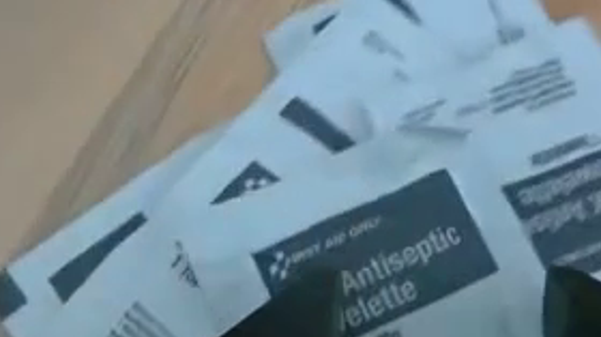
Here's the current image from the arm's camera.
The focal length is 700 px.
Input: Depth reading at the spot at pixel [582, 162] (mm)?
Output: 130 millimetres
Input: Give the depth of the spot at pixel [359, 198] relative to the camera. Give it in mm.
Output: 132 millimetres
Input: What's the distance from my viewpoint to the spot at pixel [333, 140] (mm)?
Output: 137 millimetres
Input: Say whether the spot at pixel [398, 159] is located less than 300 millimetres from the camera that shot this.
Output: yes
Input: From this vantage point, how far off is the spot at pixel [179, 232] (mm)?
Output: 133 millimetres
